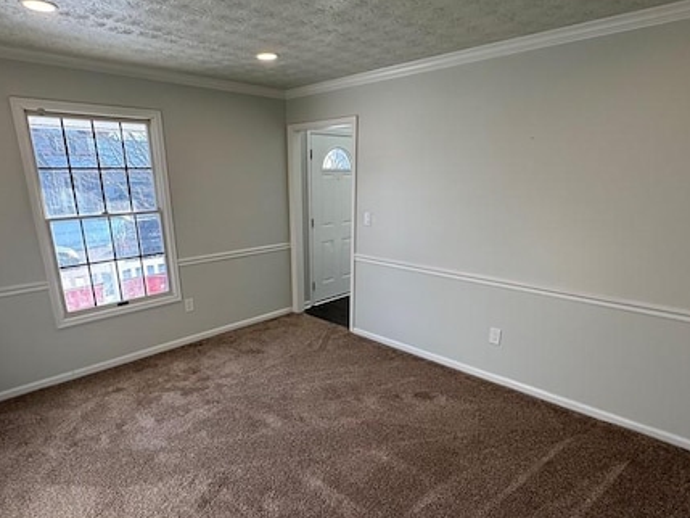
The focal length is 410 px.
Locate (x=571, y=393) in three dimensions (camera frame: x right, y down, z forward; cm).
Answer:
(151, 92, 278)

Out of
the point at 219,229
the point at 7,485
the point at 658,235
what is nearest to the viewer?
the point at 7,485

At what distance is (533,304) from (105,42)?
325 centimetres

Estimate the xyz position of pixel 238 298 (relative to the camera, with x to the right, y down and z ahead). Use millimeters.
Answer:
(-1122, 429, 4233)

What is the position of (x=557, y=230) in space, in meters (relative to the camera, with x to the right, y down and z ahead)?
(1.35, -0.16, 2.75)

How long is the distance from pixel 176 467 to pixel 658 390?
281 centimetres

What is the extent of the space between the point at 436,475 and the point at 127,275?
2858mm

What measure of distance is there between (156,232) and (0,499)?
2.20 meters

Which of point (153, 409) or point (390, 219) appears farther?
point (390, 219)

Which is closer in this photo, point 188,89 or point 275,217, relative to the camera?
point 188,89

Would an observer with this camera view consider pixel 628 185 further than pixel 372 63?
No

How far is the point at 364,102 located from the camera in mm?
3657

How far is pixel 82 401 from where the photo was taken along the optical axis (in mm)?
2796

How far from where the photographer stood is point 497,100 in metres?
2.90

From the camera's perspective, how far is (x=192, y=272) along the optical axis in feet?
12.5

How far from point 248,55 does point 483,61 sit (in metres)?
1.60

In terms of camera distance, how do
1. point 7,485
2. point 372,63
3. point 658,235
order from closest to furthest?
point 7,485, point 658,235, point 372,63

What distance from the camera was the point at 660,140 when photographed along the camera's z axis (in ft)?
7.66

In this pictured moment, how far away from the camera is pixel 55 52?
2.79m

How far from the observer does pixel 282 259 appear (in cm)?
460

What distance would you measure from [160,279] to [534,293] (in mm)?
3058

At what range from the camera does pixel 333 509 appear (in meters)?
1.89

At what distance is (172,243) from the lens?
362 centimetres
